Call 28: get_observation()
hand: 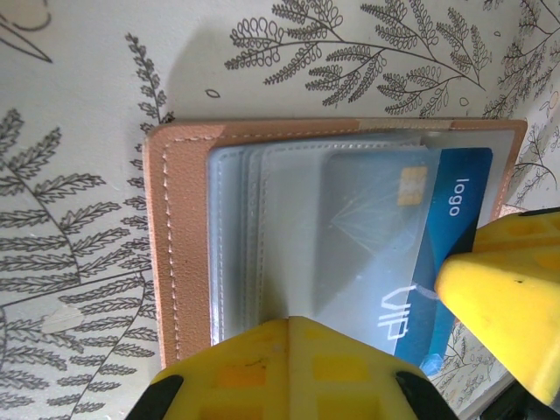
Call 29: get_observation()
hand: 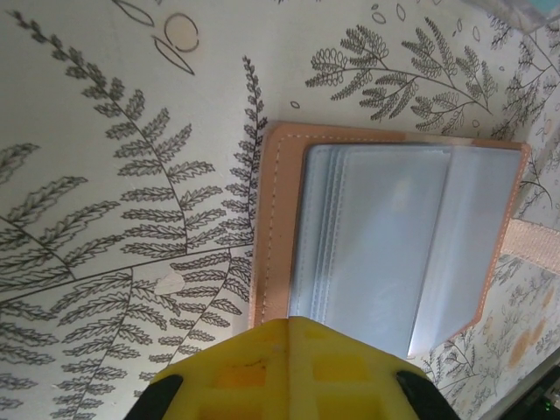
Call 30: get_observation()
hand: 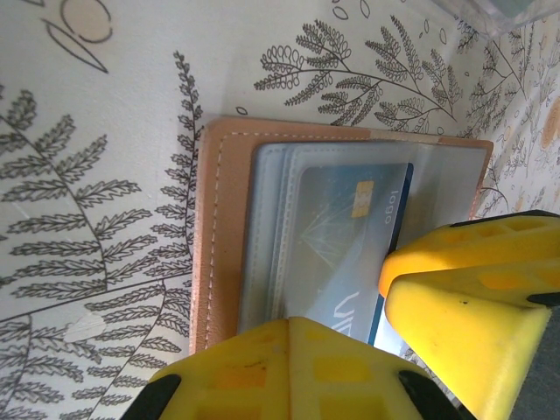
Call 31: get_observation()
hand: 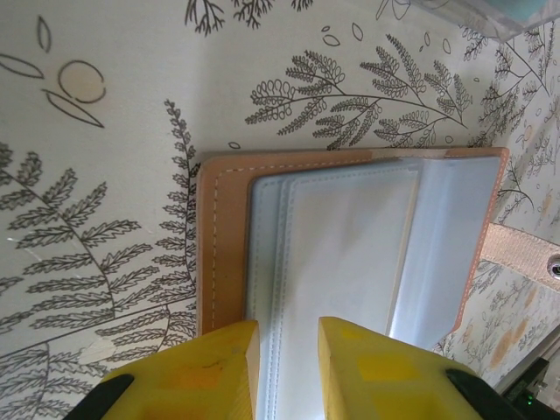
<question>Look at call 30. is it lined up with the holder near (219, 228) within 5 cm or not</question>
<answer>yep</answer>
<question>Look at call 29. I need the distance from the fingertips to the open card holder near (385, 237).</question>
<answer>Estimated at 4.5 cm.</answer>
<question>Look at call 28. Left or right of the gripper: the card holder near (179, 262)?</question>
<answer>Confirmed: left.</answer>
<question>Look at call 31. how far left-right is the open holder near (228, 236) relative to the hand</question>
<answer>Maybe 1.5 cm left.</answer>
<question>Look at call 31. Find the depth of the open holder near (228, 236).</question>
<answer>I'd estimate 8.2 cm.</answer>
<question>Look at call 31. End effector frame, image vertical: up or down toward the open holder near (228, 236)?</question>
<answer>Direction: up.</answer>
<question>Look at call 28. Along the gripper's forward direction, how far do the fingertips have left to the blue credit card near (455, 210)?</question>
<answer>Roughly 2.5 cm.</answer>
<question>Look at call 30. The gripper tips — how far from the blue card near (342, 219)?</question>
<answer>Distance is 3.7 cm.</answer>
